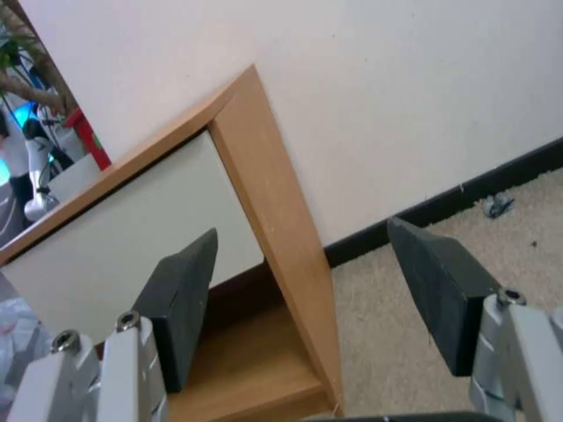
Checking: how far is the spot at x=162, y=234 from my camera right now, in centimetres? 38.6 cm
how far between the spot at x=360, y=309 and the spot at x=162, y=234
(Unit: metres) 0.456 m
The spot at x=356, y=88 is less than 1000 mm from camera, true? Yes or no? yes
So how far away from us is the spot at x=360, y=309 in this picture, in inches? 25.7 in
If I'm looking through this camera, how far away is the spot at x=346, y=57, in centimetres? 59.6 cm
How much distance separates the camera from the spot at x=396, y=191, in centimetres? 70.2 cm
